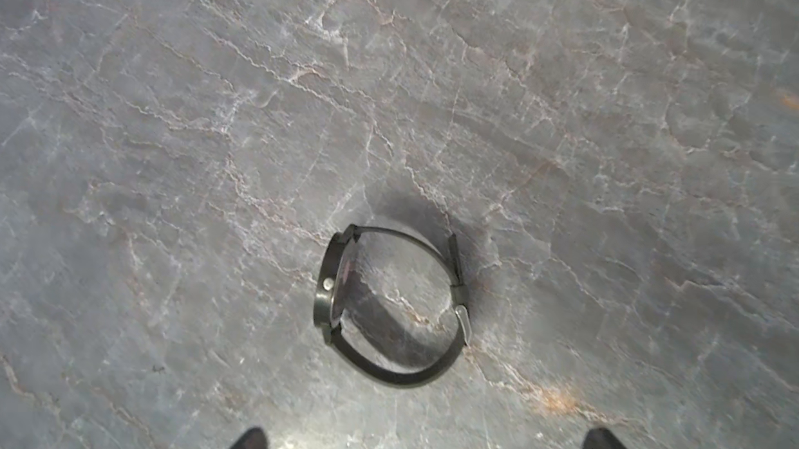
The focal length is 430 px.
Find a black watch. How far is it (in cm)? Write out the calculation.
Pixel: (335, 265)
Edges: (314, 299), (468, 315)
Size in pixels = √((468 - 314)² + (315 - 299)²) = 155 px
True size ≈ 6.2 cm
Distance from the camera = focal length × true size / size in pixels = 430 × 6.2 / 155 = 17.2 cm
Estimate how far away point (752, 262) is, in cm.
18.8
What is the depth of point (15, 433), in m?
0.21
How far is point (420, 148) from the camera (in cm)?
21.2
